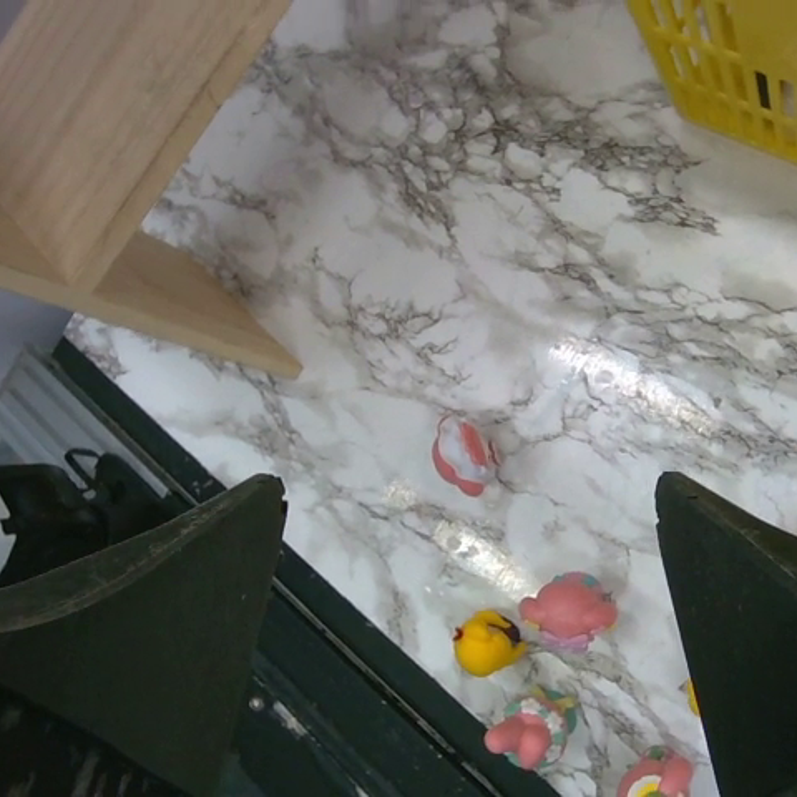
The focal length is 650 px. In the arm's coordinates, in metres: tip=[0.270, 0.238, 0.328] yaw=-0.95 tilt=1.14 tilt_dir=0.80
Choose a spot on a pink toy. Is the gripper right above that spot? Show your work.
Pink toy: at (572, 610)
Spot straight below the gripper: (654, 531)
Error right in the picture ≈ -0.045 m
Error up in the picture ≈ -0.048 m
Picture right, in the arm's axes = (cos(yaw), sin(yaw)) = (cos(-0.95), sin(-0.95)) = (0.582, -0.813)
Picture up, in the arm's axes = (-sin(yaw), cos(yaw)) = (0.813, 0.582)
Move = error right * picture right + error up * picture up = -0.045 * (0.582, -0.813) + (-0.048) * (0.813, 0.582) = (-0.065, 0.009) m
New position = tip + move = (0.270, 0.238) + (-0.065, 0.009) = (0.205, 0.247) m
Length of the move = sqrt((-0.065)^2 + 0.009^2) = 0.066 m
Lined up (within 0.02 m)? 0.066 >= 0.02, so no
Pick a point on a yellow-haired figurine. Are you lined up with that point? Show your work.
Yellow-haired figurine: at (490, 646)
Spot straight below the gripper: (654, 531)
Error right in the picture ≈ -0.100 m
Error up in the picture ≈ -0.071 m
Picture right, in the arm's axes = (cos(yaw), sin(yaw)) = (cos(-0.95), sin(-0.95)) = (0.582, -0.813)
Picture up, in the arm's axes = (-sin(yaw), cos(yaw)) = (0.813, 0.582)
Move = error right * picture right + error up * picture up = -0.100 * (0.582, -0.813) + (-0.071) * (0.813, 0.582) = (-0.116, 0.040) m
New position = tip + move = (0.270, 0.238) + (-0.116, 0.040) = (0.154, 0.278) m
Length of the move = sqrt((-0.116)^2 + 0.040^2) = 0.123 m
Lined up (within 0.02 m)? 0.123 >= 0.02, so no
